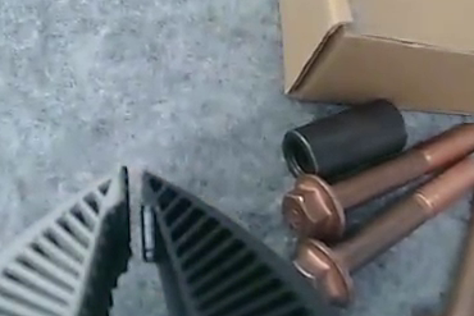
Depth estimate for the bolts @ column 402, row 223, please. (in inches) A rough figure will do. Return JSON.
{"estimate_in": 7}
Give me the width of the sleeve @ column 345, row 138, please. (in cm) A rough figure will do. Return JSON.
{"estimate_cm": 2}
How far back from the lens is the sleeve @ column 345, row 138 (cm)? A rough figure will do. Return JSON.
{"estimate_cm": 17}
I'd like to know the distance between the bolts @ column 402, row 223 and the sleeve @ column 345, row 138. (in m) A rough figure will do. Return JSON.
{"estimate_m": 0.03}
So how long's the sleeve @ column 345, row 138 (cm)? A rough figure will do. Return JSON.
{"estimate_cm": 4}
